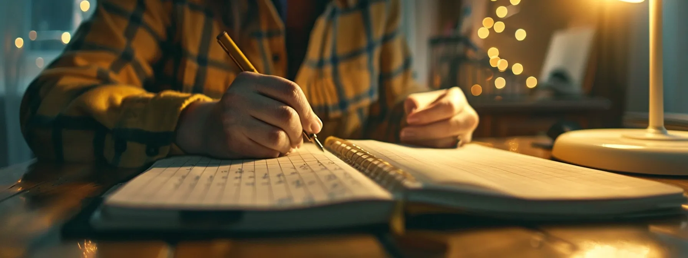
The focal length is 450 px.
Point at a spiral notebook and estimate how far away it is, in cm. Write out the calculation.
Pixel: (371, 191)
Edge pixels: (107, 195), (681, 191)
Size in the image = √((681 - 107)² + (195 - 191)²) = 574 px
Real size ≈ 40.0 cm
Depth = focal length × real size / size in the image = 450 × 40.0 / 574 = 31.4 cm
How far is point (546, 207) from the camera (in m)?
0.305
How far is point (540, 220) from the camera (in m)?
0.308
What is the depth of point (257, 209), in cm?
27.8
